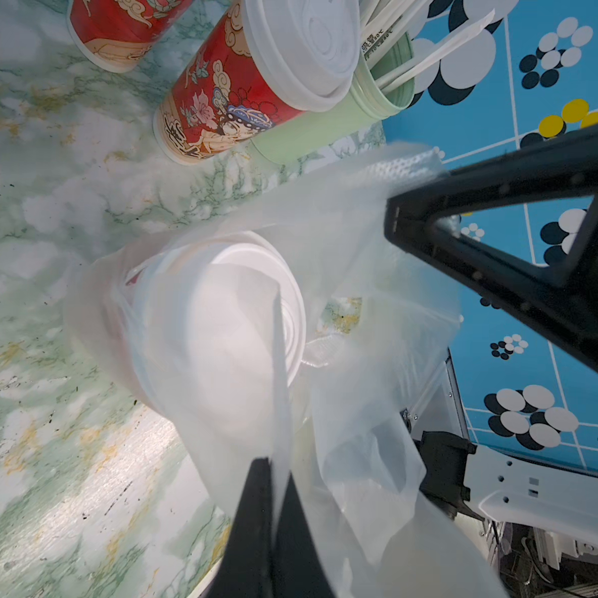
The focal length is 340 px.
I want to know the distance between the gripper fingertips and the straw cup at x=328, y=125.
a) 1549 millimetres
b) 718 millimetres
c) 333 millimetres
c)
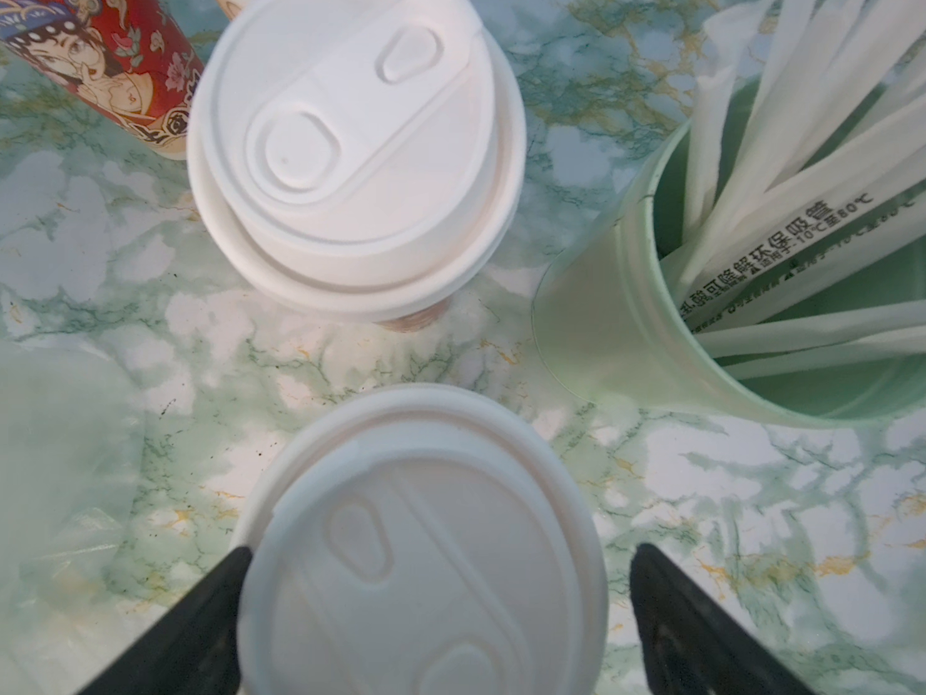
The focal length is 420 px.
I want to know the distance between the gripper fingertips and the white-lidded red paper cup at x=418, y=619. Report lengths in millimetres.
12 millimetres
